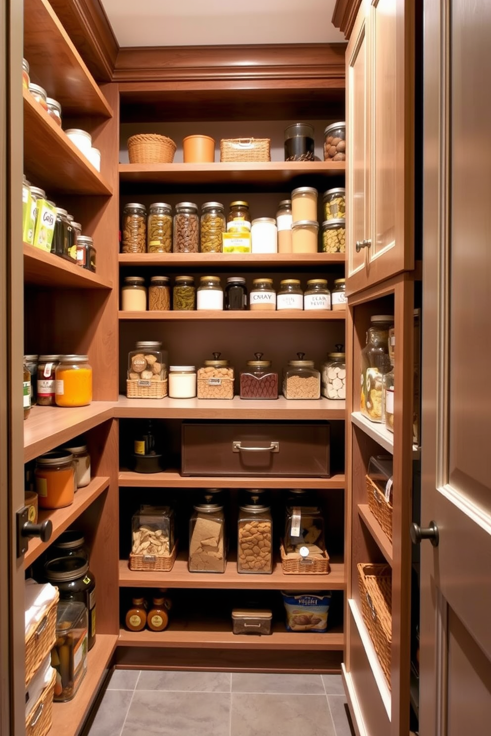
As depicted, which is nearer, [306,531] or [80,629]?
[80,629]

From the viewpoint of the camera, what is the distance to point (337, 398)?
182 centimetres

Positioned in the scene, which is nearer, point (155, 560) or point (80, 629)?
point (80, 629)

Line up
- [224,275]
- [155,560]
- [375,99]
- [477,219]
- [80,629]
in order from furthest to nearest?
[224,275] > [155,560] > [80,629] > [375,99] > [477,219]

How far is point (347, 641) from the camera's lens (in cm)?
159

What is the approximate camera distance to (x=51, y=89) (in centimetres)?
157

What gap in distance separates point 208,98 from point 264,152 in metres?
0.33

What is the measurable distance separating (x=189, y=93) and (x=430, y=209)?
1.42m

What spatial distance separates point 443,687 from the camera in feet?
2.31

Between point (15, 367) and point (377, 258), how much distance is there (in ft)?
2.77

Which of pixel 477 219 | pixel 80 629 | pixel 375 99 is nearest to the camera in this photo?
pixel 477 219

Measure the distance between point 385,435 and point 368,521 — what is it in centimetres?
36

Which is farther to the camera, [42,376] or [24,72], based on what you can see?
[42,376]

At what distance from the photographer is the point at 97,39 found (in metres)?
1.56

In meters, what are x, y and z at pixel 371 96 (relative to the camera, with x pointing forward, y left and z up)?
(1.22, -0.33, 0.72)

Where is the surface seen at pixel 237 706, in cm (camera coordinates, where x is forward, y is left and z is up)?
(157, 3, -115)

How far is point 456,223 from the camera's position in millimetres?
668

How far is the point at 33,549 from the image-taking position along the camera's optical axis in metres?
1.08

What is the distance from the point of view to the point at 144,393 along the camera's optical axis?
1834mm

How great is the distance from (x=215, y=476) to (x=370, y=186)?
1.10 meters

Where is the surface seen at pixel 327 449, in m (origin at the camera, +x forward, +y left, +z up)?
(1.69, -0.30, -0.30)

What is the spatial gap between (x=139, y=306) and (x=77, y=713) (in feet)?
4.47

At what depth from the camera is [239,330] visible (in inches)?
81.7
